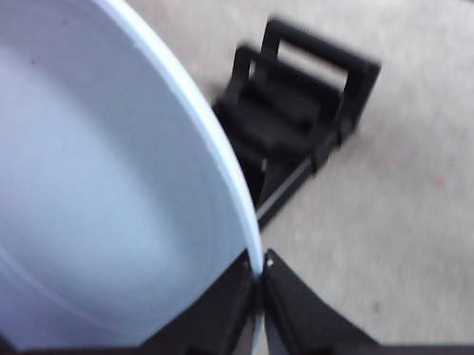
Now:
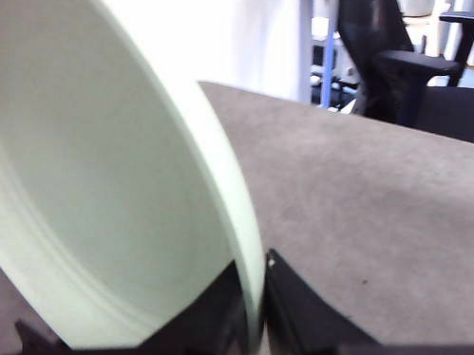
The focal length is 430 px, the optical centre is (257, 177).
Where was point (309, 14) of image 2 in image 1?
out of view
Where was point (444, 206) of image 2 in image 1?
out of view
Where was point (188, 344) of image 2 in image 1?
on the gripper
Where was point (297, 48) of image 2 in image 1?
out of view
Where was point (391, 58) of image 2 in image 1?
out of view
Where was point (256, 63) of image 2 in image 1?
out of view
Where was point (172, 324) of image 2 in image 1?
on the gripper
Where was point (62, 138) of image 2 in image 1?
out of view
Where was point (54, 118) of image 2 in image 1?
out of view
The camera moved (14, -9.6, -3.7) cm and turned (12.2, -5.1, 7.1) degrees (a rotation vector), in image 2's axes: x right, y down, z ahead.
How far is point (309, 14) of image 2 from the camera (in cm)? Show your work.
Same point in image 1: out of view, so can't triangulate
Depth by eye ≈ 134.2 cm
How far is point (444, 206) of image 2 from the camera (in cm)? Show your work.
Same point in image 1: out of view, so can't triangulate
Depth by eye ≈ 58.4 cm
